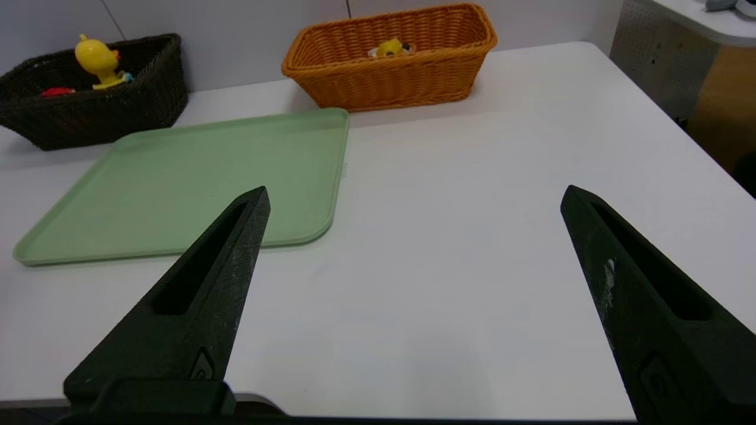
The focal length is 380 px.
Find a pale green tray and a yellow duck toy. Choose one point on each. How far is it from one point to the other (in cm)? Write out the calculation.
Pale green tray: at (178, 177), depth ≈ 50.8 cm
Yellow duck toy: at (97, 59), depth ≈ 60.7 cm
Gap across the image ≈ 27.1 cm
Depth gap = 60.7 - 50.8 = 9.9 cm
Distance = √(gap across the image² + depth gap²) = √(27.1² + 9.9²) = 28.9 cm
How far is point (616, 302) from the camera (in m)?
0.088
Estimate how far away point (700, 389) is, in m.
0.063
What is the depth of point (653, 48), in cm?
84.9
